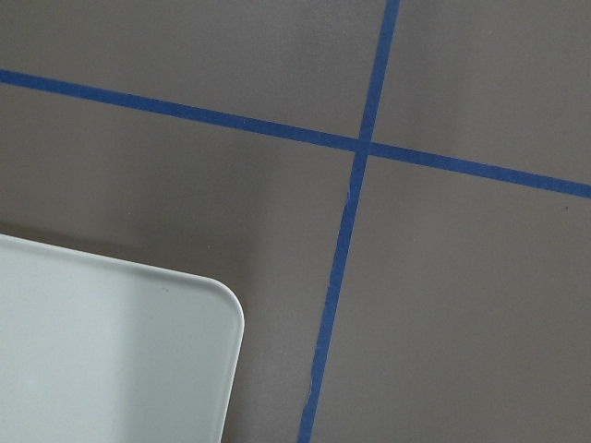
1. depth from camera for the surface at <227, 404>
I need it in cm. Tell me briefly.
The surface at <227, 404> is at a depth of 32.9 cm.
2. Could you work out the distance between the surface at <150, 76> and the surface at <227, 404>? I need it in cm. Tell me briefly.
The straight-line distance between the surface at <150, 76> and the surface at <227, 404> is 26.0 cm.
3. How far does the camera sit from the surface at <32, 195>? I need it in cm. Tell me briefly.
The surface at <32, 195> is at a depth of 32.8 cm.
4. Is it more than 44 cm from the camera to the surface at <5, 173>?
no
5. Guess how far the surface at <150, 76> is from the lens. I need it in cm. Tell me briefly.
The surface at <150, 76> lies at roughly 32.6 cm from the camera.
6. Depth reading at the surface at <242, 362>? I need it in cm. Tell me briefly.
The depth of the surface at <242, 362> is 33.3 cm.
